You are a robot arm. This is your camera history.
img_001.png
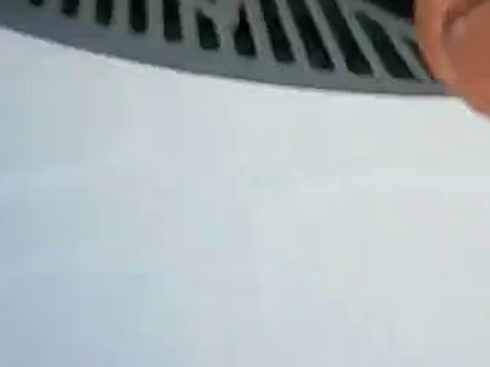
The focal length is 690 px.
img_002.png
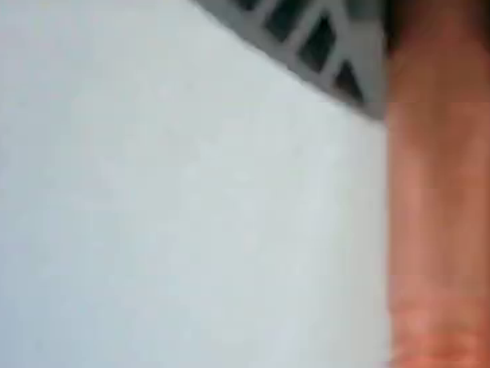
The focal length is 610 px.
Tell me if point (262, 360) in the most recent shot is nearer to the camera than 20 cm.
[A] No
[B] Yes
[B]
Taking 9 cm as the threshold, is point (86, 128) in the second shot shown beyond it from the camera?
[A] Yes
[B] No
[A]
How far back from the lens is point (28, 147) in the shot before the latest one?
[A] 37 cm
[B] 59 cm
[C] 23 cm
[C]
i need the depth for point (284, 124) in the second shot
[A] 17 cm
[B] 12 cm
[B]
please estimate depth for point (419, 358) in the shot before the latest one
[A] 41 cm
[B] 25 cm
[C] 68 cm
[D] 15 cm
[B]
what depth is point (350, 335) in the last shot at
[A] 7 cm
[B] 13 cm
[B]
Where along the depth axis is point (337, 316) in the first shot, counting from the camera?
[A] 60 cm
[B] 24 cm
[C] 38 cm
[B]
